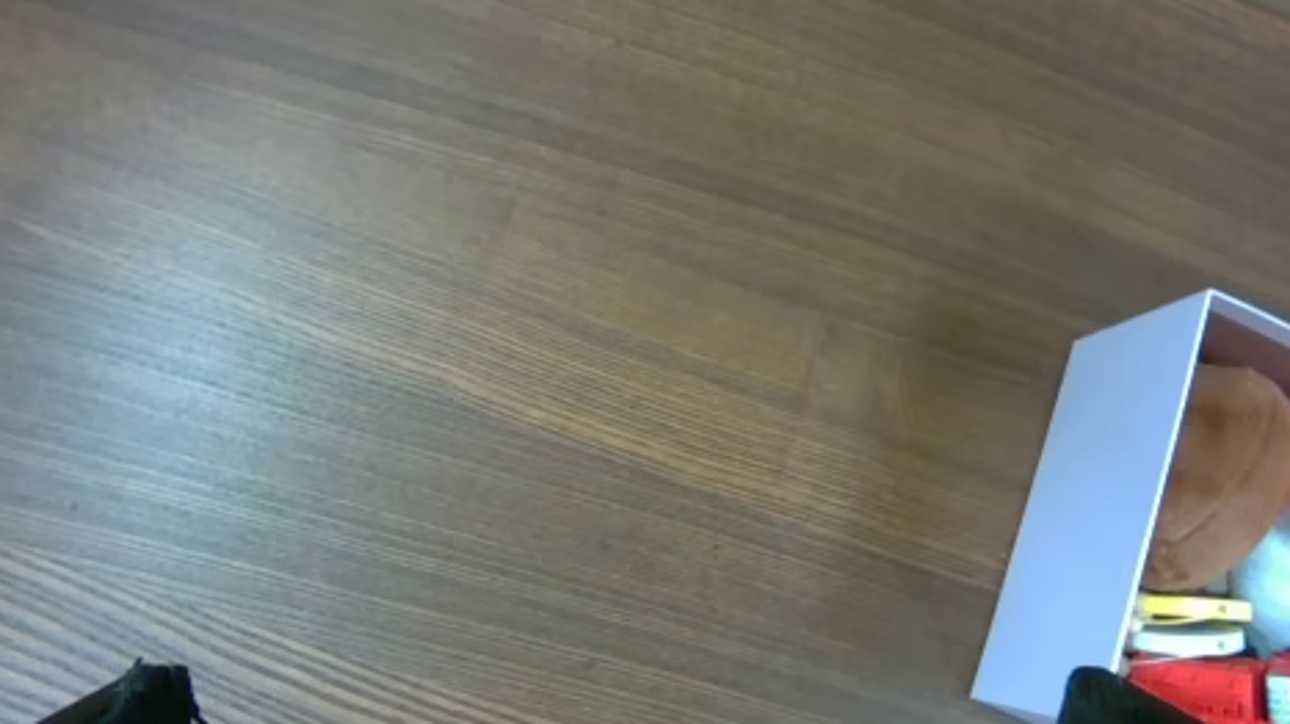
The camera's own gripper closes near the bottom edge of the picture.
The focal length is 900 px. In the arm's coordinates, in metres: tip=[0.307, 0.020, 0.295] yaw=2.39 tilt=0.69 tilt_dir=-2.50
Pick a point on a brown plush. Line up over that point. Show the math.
Brown plush: at (1233, 465)
Going straight down, the gripper lands at: (524, 622)
Offset right in the picture ≈ 0.283 m
Offset up in the picture ≈ 0.066 m
Picture right, in the arm's axes = (cos(yaw), sin(yaw)) = (cos(2.39), sin(2.39)) = (-0.731, 0.683)
Picture up, in the arm's axes = (-sin(yaw), cos(yaw)) = (-0.683, -0.731)
Move = offset right · picture right + offset up · picture up = 0.283 · (-0.731, 0.683) + 0.066 · (-0.683, -0.731) = (-0.252, 0.145) m
New position = tip + move = (0.307, 0.020) + (-0.252, 0.145) = (0.055, 0.165) m
Length of the move = √((-0.252)² + 0.145²) = 0.291 m
Lined up before moving (within 0.02 m)? 0.291 ≥ 0.02, so no
